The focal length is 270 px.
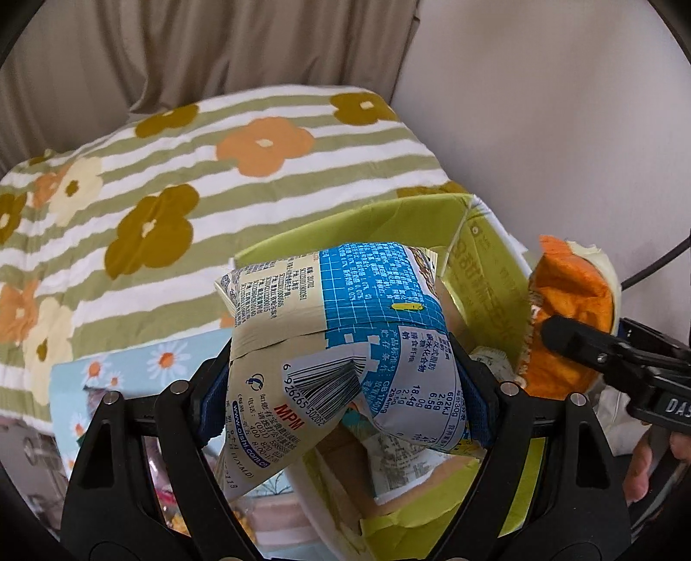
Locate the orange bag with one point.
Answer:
(569, 311)

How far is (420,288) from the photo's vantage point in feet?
0.301

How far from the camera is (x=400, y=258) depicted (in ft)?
0.326

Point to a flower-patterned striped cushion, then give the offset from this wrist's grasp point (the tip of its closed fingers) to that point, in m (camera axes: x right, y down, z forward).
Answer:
(172, 181), offset (-0.484, -0.272, 0.473)

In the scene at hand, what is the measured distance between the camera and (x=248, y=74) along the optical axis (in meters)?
0.874

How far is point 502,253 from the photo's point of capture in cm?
24.0

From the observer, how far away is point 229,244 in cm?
55.2

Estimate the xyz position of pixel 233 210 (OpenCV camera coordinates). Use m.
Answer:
(-0.271, -0.135, 0.595)

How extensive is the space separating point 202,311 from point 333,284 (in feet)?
1.569

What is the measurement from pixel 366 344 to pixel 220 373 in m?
0.051

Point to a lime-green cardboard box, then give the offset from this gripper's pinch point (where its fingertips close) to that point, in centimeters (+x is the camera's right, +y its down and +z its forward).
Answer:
(388,228), offset (4.3, -7.2, 12.4)

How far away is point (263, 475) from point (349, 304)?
7.1 cm

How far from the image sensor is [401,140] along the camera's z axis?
30.77 inches

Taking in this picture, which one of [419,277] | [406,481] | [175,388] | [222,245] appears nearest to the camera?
[175,388]

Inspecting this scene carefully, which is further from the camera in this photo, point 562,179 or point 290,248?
point 562,179

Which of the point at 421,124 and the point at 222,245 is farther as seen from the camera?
the point at 421,124

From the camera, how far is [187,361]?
26.3 cm

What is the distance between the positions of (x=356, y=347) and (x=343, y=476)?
0.240 m

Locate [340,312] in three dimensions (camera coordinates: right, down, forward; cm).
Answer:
(-0.1, 1.4, 8.2)

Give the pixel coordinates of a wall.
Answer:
(561, 108)

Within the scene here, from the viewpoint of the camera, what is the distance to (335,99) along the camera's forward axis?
886 millimetres
